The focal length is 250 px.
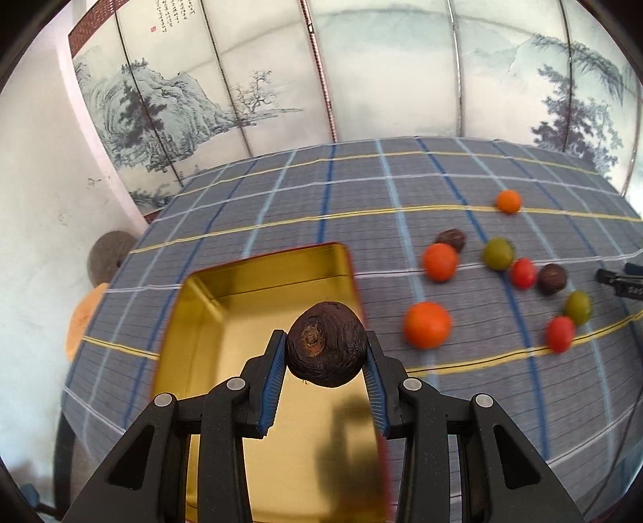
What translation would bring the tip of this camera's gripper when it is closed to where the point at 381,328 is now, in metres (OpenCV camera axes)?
(0.053, 0.015, 0.079)

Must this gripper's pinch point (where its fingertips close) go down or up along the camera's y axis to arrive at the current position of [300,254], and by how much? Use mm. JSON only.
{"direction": "up", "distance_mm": 51}

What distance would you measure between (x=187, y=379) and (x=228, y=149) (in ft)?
3.863

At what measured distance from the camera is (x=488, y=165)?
0.376 m

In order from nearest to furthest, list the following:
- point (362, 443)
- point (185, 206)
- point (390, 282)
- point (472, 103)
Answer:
1. point (362, 443)
2. point (390, 282)
3. point (185, 206)
4. point (472, 103)

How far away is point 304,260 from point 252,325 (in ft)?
0.276

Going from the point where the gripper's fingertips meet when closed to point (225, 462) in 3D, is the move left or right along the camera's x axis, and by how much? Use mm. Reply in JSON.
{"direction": "left", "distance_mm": 23}

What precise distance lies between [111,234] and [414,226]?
1687mm

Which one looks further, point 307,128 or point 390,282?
point 307,128

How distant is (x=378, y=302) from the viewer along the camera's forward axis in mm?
229

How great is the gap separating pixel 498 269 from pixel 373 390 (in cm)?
21.8

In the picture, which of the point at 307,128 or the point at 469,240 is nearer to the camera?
the point at 469,240

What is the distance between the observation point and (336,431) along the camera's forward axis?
6.17 inches

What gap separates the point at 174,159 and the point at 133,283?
1.111 m

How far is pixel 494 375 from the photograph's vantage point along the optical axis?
153 millimetres

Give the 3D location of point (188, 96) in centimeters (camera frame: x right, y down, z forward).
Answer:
(-64.8, -84.5, 83.6)

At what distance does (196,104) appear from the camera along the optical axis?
0.875 m

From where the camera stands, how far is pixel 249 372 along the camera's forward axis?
8.3 cm

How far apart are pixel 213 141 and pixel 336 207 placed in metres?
1.051

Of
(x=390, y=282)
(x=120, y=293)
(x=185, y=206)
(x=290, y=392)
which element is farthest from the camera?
(x=185, y=206)

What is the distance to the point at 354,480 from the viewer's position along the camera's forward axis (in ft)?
0.418

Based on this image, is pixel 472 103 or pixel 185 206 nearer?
pixel 185 206

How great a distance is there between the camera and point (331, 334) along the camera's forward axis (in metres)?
0.099

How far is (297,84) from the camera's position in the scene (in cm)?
71.5

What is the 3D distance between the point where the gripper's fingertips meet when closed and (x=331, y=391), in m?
0.078

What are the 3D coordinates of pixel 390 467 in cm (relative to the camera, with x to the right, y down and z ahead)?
(4.8, 13.8, 12.9)

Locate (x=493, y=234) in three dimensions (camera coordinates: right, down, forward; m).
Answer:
(0.217, -0.048, 0.255)
